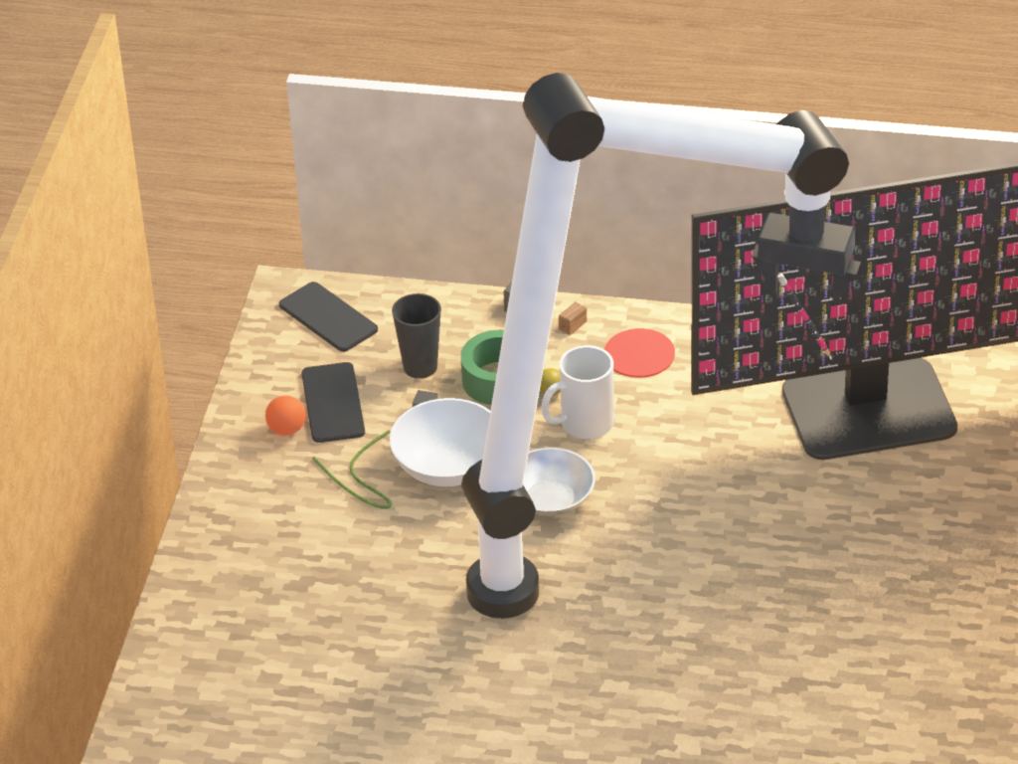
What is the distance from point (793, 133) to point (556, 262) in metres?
0.335

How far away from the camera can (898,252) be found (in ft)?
14.936

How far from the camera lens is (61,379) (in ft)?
15.334

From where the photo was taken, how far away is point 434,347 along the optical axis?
4.796 meters

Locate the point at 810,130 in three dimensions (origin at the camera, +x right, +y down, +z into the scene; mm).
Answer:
(373, -310, 4168)

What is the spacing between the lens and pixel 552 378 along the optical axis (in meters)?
4.763

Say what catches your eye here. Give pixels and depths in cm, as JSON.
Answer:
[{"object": "ball", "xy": [285, 415], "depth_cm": 470.9}, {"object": "pencil", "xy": [803, 313], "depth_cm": 437.5}]

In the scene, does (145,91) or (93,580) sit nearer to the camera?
(93,580)

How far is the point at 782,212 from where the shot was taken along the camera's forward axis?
446.3 cm

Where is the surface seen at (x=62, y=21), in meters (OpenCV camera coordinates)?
(-0.903, -0.728, 6.820)

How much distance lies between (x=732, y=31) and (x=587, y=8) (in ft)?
0.988

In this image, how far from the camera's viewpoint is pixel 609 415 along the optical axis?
4715 mm

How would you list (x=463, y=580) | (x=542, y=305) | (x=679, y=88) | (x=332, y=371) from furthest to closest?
(x=679, y=88)
(x=332, y=371)
(x=463, y=580)
(x=542, y=305)

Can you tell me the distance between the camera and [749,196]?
5140 mm

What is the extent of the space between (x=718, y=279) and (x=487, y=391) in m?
0.423

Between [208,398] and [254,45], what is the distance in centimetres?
104.0

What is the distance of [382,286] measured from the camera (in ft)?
16.338

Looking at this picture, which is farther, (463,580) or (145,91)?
(145,91)
